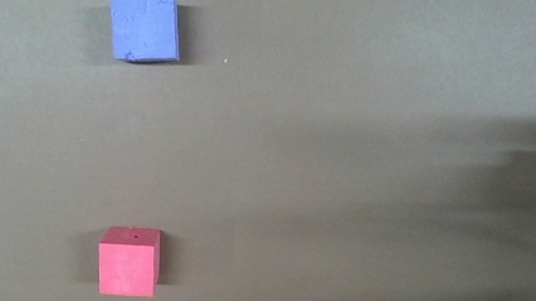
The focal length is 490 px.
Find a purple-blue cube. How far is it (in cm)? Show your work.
Position in the image: (142, 19)
Edges: (113, 29), (177, 27)
Size in the image = sqrt((177 - 113)^2 + (29 - 27)^2) = 64 px
True size ≈ 6.2 cm
Distance = focal length * true size / size in the image = 490 * 6.2 / 64 = 47.5 cm
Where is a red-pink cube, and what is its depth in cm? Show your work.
Position in the image: (128, 248)
Edges: (128, 294), (130, 226)
Size in the image = sqrt((130 - 128)^2 + (294 - 226)^2) = 68 px
True size ≈ 7.9 cm
Distance = focal length * true size / size in the image = 490 * 7.9 / 68 = 56.9 cm
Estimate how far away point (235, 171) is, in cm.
56.1
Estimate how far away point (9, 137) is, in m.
0.56
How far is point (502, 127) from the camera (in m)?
0.55
